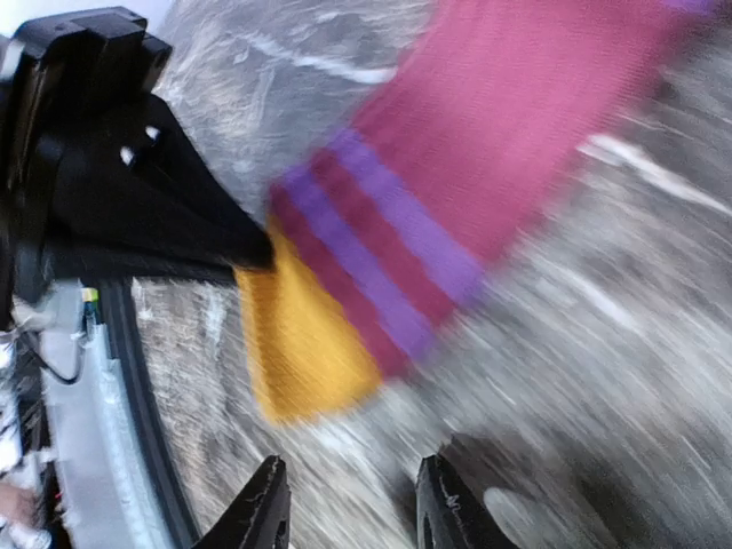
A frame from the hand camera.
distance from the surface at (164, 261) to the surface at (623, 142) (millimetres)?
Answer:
Somewhere around 136 millimeters.
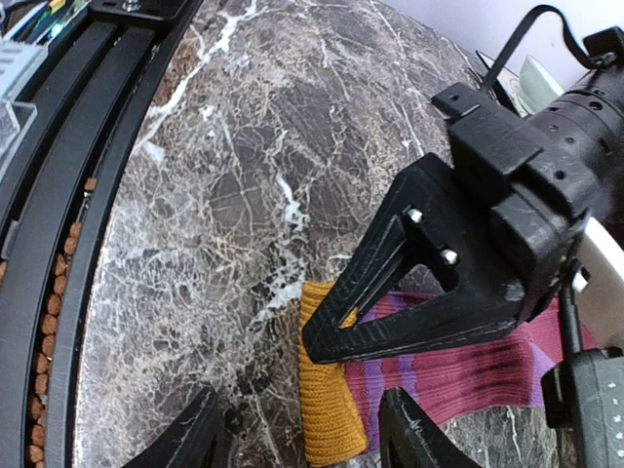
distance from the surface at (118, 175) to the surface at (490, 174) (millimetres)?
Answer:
Somewhere around 148 millimeters.
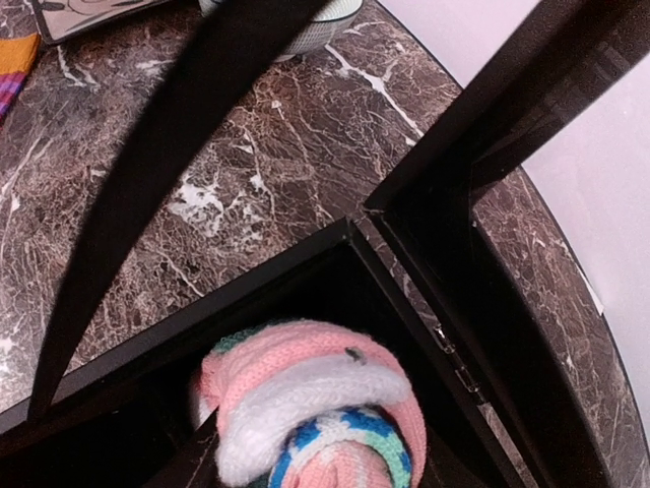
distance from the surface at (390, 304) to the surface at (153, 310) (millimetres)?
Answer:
Somewhere around 111 millimeters.
